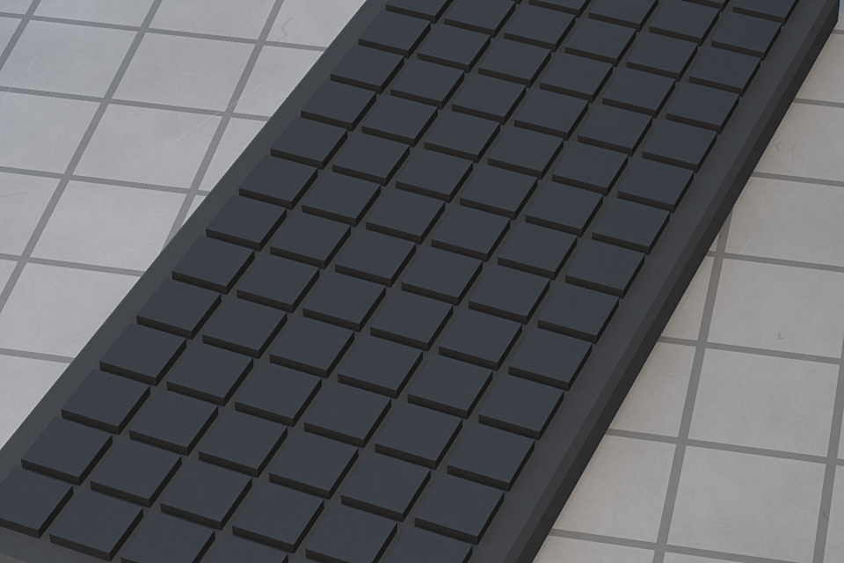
The keyboard at 413,289 has a depth from the camera of 665 mm.
Looking through the camera, pixel 245,293 is about 664 mm away.
The depth of pixel 93,371 is 642 mm.
Measured from the camera, pixel 699,103 is 722 mm away.
Pixel 377,182 is at a depth of 701 mm.
